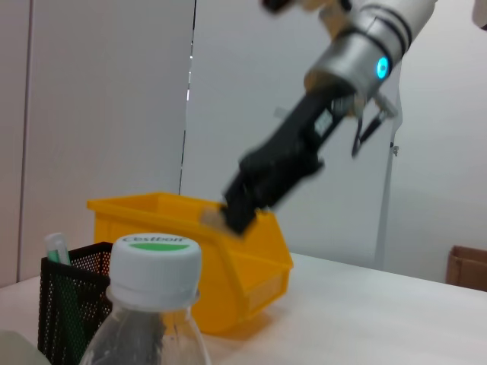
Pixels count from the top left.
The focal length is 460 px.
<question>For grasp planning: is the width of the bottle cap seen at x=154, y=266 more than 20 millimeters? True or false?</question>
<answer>True.</answer>
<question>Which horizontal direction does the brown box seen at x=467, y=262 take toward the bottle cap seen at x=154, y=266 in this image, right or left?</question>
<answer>Left.</answer>
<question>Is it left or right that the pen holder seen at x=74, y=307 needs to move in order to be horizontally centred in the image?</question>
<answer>Right.</answer>
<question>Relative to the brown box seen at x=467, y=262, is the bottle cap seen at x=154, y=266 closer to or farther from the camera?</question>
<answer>Closer.</answer>
